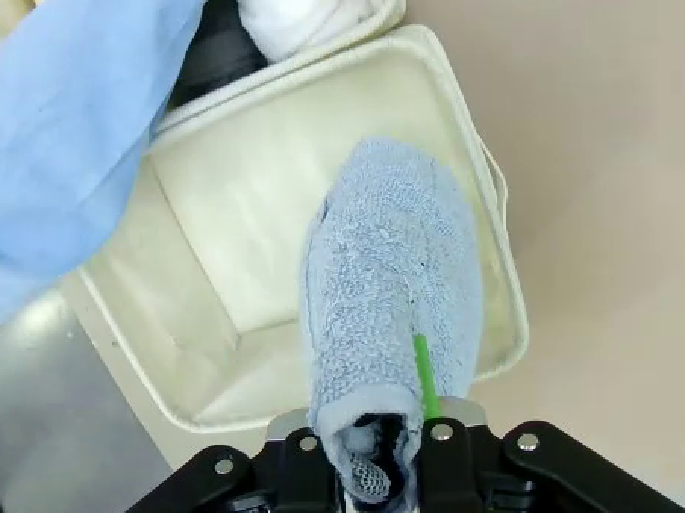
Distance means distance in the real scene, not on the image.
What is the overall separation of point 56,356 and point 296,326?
1738 mm

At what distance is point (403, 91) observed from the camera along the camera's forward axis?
411 mm

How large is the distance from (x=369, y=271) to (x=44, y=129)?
0.194 m

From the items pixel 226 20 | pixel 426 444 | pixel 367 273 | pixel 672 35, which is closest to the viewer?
pixel 426 444

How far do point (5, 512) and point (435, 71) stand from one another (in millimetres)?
3419

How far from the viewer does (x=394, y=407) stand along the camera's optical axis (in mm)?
108

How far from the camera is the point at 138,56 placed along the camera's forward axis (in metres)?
0.254

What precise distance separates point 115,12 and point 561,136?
33.9 cm

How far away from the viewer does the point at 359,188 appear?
0.620ft

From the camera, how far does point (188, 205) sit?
0.478 metres

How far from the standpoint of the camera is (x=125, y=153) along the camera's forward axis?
0.277m

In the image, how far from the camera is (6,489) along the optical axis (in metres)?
2.409

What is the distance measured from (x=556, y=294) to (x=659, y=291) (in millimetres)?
104

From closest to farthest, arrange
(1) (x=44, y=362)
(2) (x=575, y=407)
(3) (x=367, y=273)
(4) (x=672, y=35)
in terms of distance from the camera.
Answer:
(3) (x=367, y=273)
(4) (x=672, y=35)
(2) (x=575, y=407)
(1) (x=44, y=362)

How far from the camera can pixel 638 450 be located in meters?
0.536

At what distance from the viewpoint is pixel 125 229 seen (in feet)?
1.375

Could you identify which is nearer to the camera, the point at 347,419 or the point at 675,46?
the point at 347,419

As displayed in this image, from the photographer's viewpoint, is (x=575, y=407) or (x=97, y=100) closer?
(x=97, y=100)

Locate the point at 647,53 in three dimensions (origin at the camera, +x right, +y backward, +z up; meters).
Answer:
(0.247, -0.372, 0.158)

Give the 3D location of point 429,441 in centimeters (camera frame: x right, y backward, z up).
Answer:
(1.7, -10.5, -3.7)

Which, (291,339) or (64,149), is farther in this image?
(291,339)

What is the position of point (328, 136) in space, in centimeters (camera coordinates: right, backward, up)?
(-1.1, -43.7, 9.7)

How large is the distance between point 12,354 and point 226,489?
7.428 feet
